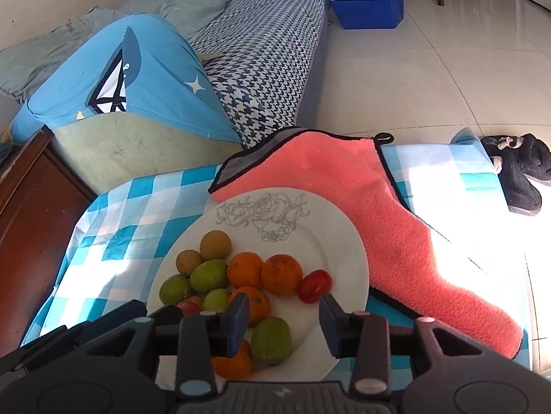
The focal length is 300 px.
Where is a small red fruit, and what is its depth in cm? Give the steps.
Location: (318, 283)
Edge pixels: (299, 298), (329, 274)
Size in the image = √((329 − 299)² + (298 − 274)²) = 38 px
Physical size ≈ 2.7 cm
Distance = focal length × physical size / size in the image = 300 × 2.7 / 38 = 21.3 cm
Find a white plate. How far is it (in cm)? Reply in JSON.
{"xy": [278, 220], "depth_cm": 27.2}
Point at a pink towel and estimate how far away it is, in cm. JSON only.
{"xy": [342, 170], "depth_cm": 25.7}
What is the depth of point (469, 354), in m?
0.065
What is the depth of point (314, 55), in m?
0.942
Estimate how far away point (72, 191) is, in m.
0.442
